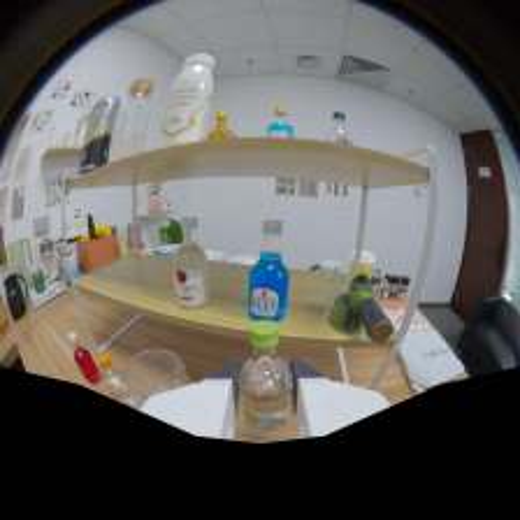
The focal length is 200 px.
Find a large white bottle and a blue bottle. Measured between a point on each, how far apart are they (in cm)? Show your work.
Large white bottle: pixel (191, 96), depth ≈ 14.4 cm
Blue bottle: pixel (270, 277), depth ≈ 18.3 cm
Offset in the image plane ≈ 20.0 cm
Depth offset = 18.3 - 14.4 = 3.9 cm
Total distance = sqrt(offset in the image plane^2 + depth offset^2) = sqrt(20.0^2 + 3.9^2) = 20.4 cm
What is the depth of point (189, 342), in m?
0.373
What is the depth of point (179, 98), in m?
0.142
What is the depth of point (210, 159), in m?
0.177
